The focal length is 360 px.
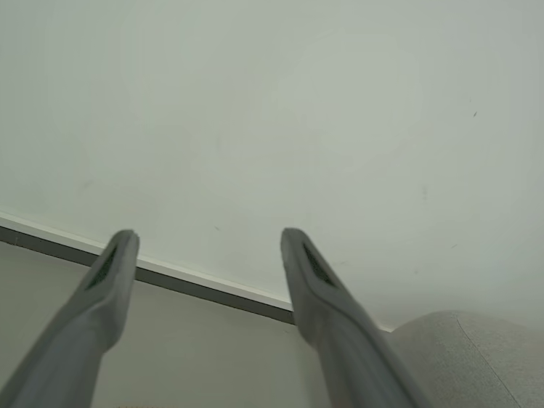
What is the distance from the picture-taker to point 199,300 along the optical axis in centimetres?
81.4

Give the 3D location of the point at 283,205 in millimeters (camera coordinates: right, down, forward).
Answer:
(21, 4, 738)

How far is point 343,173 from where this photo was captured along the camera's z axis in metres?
0.725

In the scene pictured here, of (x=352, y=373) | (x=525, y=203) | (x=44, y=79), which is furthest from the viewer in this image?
(x=525, y=203)

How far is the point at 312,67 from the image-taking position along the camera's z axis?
2.009 ft

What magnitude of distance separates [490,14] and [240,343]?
2.471 ft

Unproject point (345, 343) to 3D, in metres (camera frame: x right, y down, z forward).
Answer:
(0.014, 0.028, 0.073)

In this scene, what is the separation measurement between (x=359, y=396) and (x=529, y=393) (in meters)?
0.603

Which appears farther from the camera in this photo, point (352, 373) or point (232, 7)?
point (232, 7)

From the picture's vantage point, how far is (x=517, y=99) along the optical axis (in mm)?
714

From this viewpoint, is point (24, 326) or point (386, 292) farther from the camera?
point (386, 292)

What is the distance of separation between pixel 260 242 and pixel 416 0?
50.2 centimetres

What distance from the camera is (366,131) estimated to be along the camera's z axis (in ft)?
2.261

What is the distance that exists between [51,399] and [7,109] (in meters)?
0.664

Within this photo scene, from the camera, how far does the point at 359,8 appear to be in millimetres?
581

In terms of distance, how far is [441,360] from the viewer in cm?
59.0

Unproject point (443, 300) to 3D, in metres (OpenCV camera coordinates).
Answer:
(0.424, 0.245, 0.970)

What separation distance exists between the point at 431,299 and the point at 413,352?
366 millimetres

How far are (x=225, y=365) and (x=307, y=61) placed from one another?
23.40 inches

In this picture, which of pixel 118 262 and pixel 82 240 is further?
pixel 82 240

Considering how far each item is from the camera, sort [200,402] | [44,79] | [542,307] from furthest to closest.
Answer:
[542,307] > [200,402] > [44,79]

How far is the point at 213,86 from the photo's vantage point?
0.592 meters

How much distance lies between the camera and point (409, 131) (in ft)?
2.317
